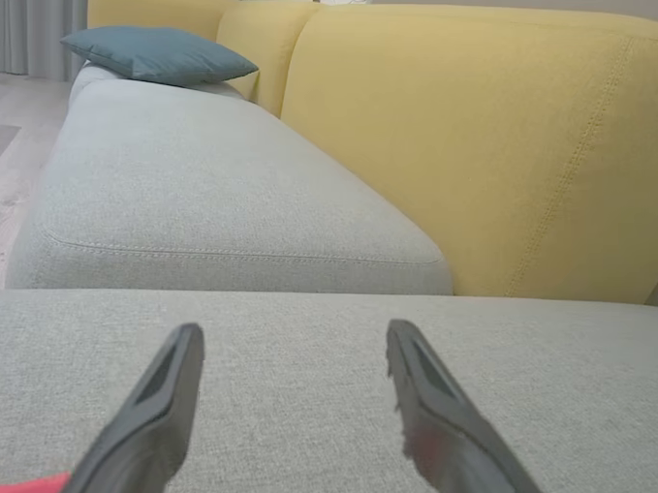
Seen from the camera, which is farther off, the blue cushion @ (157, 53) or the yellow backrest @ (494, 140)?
The blue cushion
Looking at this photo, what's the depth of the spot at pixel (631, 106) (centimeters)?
58.7 centimeters
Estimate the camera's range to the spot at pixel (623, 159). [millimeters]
606 millimeters
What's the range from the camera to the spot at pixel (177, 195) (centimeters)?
57.9 centimeters
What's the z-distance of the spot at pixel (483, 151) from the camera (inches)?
28.2 inches
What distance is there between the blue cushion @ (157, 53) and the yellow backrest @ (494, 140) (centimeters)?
116.0 centimeters
